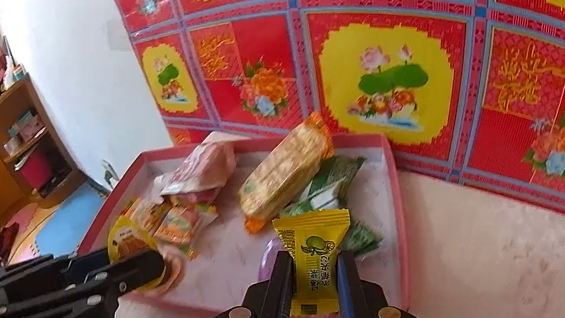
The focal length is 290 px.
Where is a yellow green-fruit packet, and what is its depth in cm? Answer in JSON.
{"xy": [311, 237], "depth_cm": 11.8}
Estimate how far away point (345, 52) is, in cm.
21.9
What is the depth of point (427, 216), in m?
0.226
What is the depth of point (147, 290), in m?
0.149
